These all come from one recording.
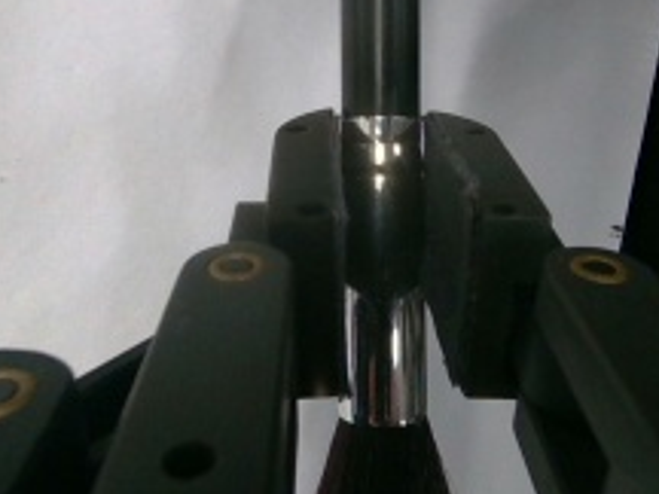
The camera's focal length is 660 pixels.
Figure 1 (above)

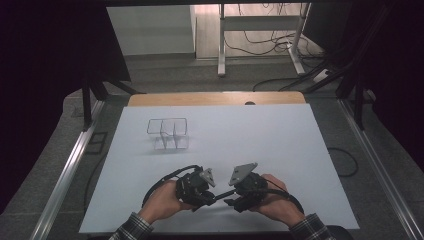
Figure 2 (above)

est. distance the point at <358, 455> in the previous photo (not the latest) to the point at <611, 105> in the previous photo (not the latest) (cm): 11.9
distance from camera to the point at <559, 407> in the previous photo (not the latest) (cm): 7.8
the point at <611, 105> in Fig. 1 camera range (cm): 16.8
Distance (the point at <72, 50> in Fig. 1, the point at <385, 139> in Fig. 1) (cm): 9.1
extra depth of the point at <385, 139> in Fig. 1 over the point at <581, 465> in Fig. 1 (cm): 2.4
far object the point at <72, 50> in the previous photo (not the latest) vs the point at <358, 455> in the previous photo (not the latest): point at <72, 50> in the previous photo (not the latest)
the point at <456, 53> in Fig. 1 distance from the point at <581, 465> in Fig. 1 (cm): 11.6
